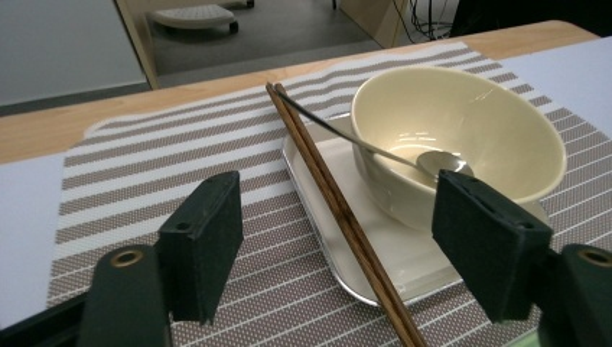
Find out if pixel (106, 73) is farther than 2000 mm from the camera
No
How far is pixel (106, 73) to pixel (266, 210)? No need to be exact.
I get 1208 mm.
Which is closer to where the photo was taken from, pixel (351, 71) or the chopsticks seen at (339, 210)?
The nearer one is the chopsticks seen at (339, 210).
